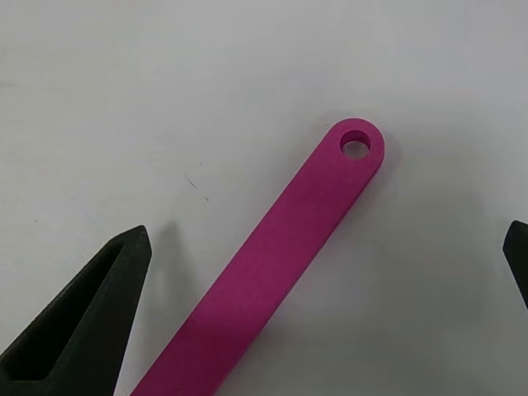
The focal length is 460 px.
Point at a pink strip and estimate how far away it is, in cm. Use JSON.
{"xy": [223, 325], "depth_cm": 12.8}
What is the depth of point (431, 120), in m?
0.146
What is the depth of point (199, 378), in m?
0.125
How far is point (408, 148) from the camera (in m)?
0.144
